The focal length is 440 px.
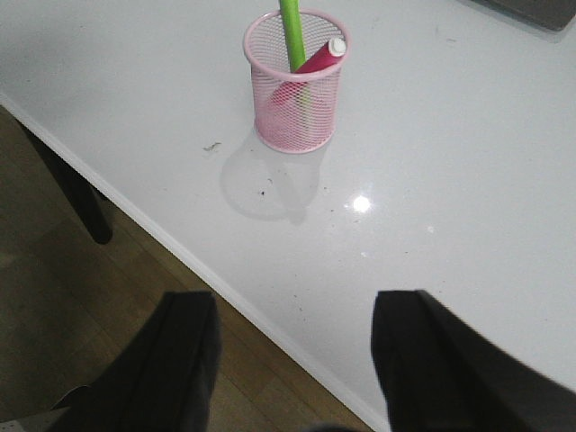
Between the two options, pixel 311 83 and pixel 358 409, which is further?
pixel 311 83

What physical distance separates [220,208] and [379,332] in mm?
307

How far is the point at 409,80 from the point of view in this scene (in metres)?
0.49

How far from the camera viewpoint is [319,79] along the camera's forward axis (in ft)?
1.16

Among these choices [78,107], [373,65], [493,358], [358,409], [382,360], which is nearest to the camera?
[493,358]

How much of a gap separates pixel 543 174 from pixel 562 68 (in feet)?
0.52

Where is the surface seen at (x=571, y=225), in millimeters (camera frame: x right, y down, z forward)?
(249, 17, 389)

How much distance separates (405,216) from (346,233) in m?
0.06

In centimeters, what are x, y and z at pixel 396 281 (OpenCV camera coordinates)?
(9.1, 6.2, 36.2)

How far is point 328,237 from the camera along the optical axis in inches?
15.12

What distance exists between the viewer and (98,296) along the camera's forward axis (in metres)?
1.19

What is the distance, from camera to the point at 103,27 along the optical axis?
0.54m

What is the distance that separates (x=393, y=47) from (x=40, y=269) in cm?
113.5

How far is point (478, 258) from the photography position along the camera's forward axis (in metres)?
0.37

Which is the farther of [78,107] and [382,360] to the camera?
[78,107]

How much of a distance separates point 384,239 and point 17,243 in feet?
4.06

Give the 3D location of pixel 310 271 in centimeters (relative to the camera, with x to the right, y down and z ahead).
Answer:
(2.1, 5.4, 36.7)

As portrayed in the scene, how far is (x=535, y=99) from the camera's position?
0.47m

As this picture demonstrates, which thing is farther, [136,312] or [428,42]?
[136,312]

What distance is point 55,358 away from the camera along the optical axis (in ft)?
3.63

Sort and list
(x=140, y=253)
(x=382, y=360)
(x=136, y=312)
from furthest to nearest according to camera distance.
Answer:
1. (x=140, y=253)
2. (x=136, y=312)
3. (x=382, y=360)

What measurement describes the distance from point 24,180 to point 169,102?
1154 mm

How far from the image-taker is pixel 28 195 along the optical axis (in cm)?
136.5
